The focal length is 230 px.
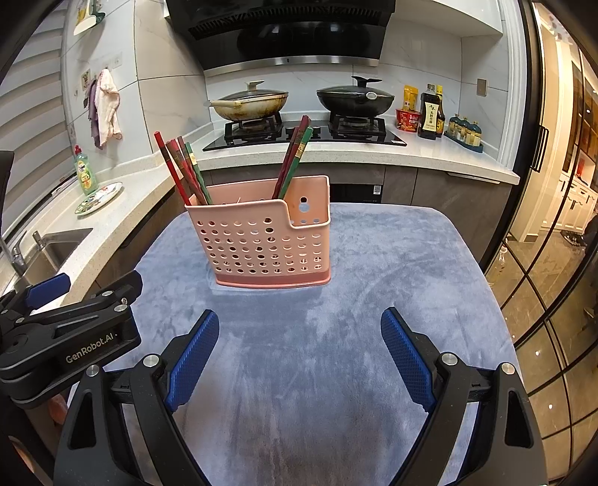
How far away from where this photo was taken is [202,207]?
26.2cm

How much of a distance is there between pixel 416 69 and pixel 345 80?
1.368 feet

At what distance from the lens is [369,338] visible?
0.882 ft

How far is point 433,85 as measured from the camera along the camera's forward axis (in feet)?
2.26

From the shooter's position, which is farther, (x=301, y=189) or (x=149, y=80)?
(x=149, y=80)

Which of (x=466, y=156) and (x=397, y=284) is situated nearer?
(x=397, y=284)

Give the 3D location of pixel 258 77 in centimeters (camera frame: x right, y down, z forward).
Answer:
(-22.0, -90.6, 94.9)

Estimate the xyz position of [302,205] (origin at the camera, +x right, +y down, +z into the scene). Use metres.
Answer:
(0.002, -0.065, 0.323)

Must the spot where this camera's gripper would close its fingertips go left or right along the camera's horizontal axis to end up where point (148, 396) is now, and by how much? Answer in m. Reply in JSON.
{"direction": "left", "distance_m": 0.051}

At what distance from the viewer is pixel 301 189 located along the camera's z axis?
308 millimetres

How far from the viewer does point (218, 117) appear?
1.10m

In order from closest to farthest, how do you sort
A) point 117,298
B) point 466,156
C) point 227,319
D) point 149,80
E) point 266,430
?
1. point 117,298
2. point 266,430
3. point 227,319
4. point 149,80
5. point 466,156

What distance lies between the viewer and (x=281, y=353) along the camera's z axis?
0.866 ft

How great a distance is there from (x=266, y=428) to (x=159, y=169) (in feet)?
2.73

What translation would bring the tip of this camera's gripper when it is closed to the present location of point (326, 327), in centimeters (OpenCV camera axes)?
(3.2, 6.2, 15.8)

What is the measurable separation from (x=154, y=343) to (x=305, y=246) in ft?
0.87

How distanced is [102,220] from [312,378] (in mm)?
613

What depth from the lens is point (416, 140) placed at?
0.82 meters

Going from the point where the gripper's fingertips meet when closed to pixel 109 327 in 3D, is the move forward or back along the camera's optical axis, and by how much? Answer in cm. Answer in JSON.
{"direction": "back", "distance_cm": 5.6}

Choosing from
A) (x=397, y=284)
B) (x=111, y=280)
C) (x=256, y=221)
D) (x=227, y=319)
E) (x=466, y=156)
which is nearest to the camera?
(x=256, y=221)

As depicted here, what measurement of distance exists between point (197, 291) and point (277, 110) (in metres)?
0.80

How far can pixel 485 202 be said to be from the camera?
2.352 feet

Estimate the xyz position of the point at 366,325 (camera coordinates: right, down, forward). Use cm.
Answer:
(8.6, 9.7, 28.3)

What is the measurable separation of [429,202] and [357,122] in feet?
1.44

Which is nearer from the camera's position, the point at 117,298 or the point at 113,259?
the point at 117,298

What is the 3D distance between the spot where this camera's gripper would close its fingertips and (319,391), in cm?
15.4

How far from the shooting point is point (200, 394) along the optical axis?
0.22 meters
